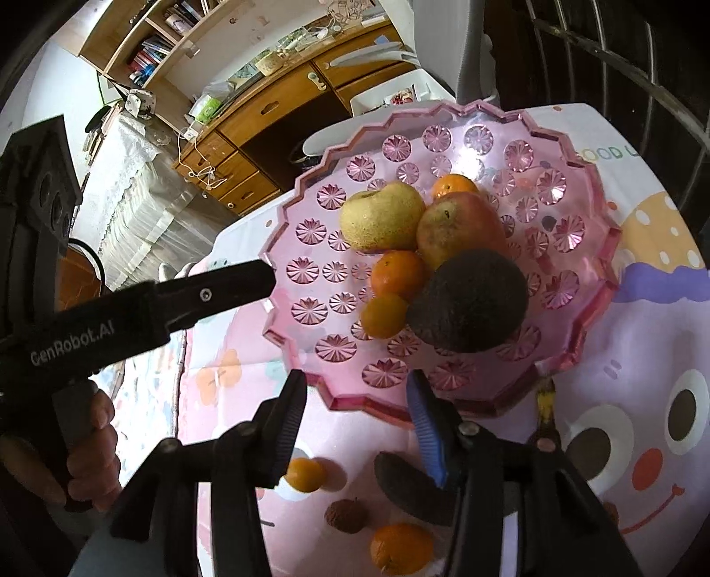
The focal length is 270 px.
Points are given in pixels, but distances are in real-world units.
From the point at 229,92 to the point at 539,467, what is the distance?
1.72 meters

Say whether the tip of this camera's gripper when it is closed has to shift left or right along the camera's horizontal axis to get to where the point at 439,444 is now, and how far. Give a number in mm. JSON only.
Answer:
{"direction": "right", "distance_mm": 25}

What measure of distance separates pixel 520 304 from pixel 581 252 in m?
0.06

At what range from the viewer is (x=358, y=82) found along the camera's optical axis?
0.74 meters

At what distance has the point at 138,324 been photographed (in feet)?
0.19

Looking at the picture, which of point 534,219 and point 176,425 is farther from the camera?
point 176,425

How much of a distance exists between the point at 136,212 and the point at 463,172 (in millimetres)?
1604

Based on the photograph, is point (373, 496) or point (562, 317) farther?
point (373, 496)

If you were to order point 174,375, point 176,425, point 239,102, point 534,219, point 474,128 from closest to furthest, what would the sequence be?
point 534,219, point 474,128, point 176,425, point 174,375, point 239,102

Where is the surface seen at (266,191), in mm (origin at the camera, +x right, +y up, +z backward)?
(-454, 573, -1230)

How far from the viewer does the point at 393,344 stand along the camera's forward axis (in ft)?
0.62

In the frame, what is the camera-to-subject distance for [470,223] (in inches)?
6.10

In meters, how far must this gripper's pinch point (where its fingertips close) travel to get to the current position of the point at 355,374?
0.04

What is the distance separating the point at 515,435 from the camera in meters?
0.15

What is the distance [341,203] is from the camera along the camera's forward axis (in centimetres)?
25.9

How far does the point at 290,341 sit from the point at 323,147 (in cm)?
30.2

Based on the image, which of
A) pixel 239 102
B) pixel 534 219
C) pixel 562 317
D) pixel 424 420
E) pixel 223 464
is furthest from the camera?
pixel 239 102

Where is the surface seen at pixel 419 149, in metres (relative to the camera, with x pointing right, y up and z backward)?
(0.062, 0.155, -0.233)

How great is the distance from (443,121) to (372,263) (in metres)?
0.16

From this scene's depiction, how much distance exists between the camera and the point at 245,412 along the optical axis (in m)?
0.27

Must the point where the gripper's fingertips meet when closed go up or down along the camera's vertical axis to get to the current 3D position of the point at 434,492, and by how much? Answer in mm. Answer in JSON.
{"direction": "down", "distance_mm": 84}

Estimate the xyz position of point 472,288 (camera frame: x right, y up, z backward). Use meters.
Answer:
(0.057, 0.008, -0.124)

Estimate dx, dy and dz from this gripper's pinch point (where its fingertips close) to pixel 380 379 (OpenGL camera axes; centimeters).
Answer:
(1.4, -0.8, -3.1)

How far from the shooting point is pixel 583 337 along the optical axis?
9.5 cm

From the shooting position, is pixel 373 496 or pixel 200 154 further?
pixel 200 154

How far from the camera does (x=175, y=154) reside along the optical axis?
1048 millimetres

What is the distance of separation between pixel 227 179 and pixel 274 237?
3.861 ft
